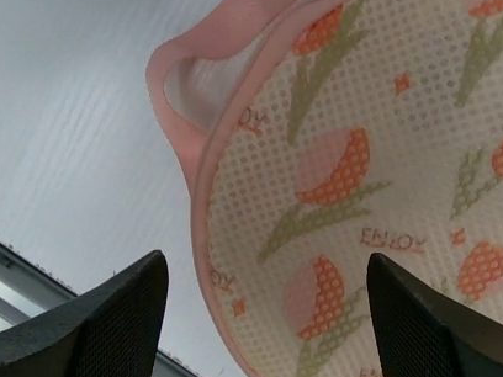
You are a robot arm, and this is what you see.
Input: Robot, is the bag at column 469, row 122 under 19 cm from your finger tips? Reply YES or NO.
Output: YES
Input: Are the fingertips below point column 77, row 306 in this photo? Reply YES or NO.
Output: NO
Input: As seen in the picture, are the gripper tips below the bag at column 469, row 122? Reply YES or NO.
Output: YES
